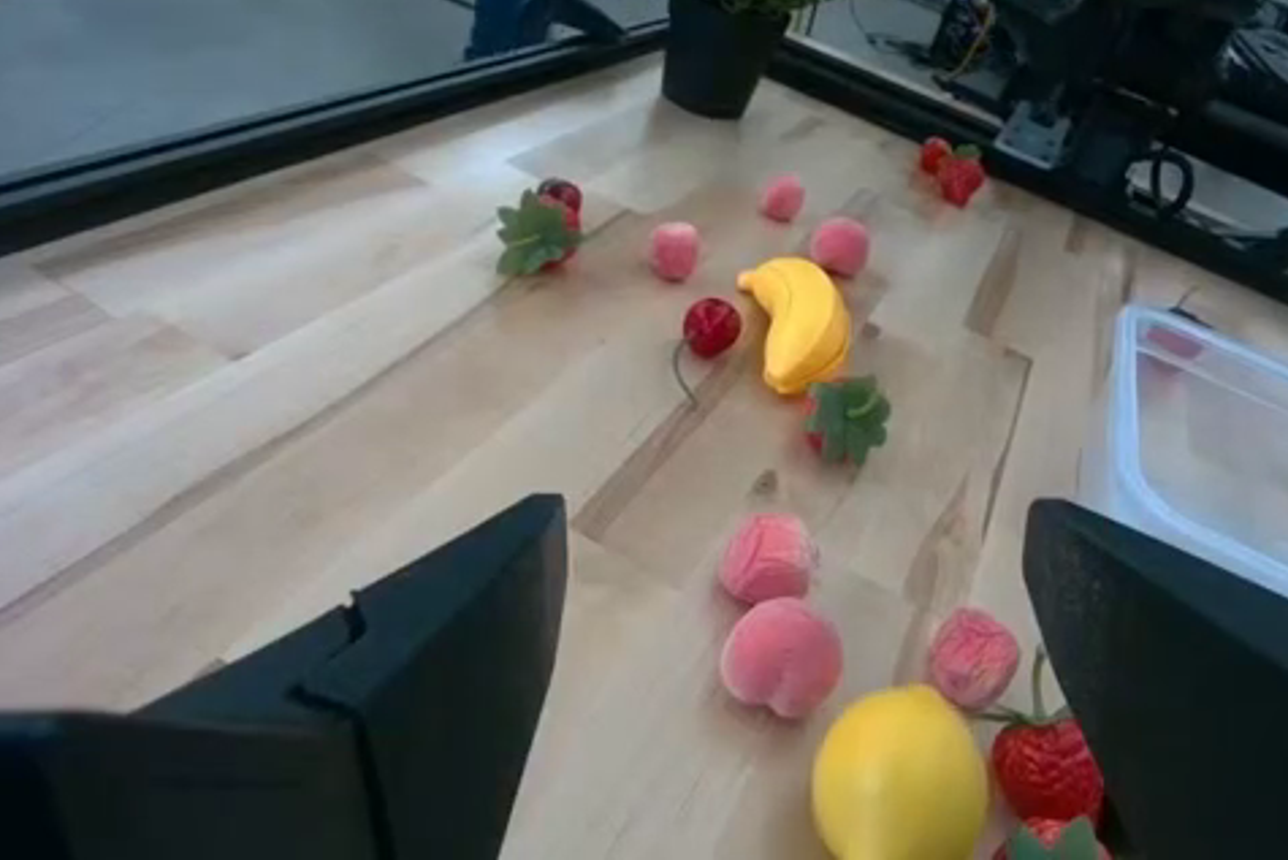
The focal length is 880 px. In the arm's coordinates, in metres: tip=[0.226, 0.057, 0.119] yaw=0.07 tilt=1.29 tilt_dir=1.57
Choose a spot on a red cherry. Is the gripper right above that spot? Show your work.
Red cherry: at (709, 321)
Spot straight below the gripper: below the image
Gap right in the image ~ 0.012 m
Gap up in the image ~ 0.213 m
Image right, in the arm's axes = (cos(yaw), sin(yaw)) = (cos(0.07), sin(0.07)) = (0.998, 0.070)
Image up, in the arm's axes = (-sin(yaw), cos(yaw)) = (-0.070, 0.998)
Move = gap right * image right + gap up * image up = 0.012 * (0.998, 0.070) + 0.213 * (-0.070, 0.998) = (-0.003, 0.213) m
New position = tip + move = (0.226, 0.057) + (-0.003, 0.213) = (0.223, 0.270) m
Length of the move = sqrt((-0.003)**2 + 0.213**2) = 0.213 m
Lined up (within 0.02 m)? 0.213 >= 0.02, so no
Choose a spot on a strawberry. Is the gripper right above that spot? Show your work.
Strawberry: at (1042, 755)
Spot straight below the gripper: below the image
Gap right in the image ~ 0.110 m
Gap up in the image ~ 0.052 m
Image right, in the arm's axes = (cos(yaw), sin(yaw)) = (cos(0.07), sin(0.07)) = (0.998, 0.070)
Image up, in the arm's axes = (-sin(yaw), cos(yaw)) = (-0.070, 0.998)
Move = gap right * image right + gap up * image up = 0.110 * (0.998, 0.070) + 0.052 * (-0.070, 0.998) = (0.106, 0.060) m
New position = tip + move = (0.226, 0.057) + (0.106, 0.060) = (0.332, 0.117) m
Length of the move = sqrt(0.106**2 + 0.060**2) = 0.122 m
Lined up (within 0.02 m)? 0.122 >= 0.02, so no
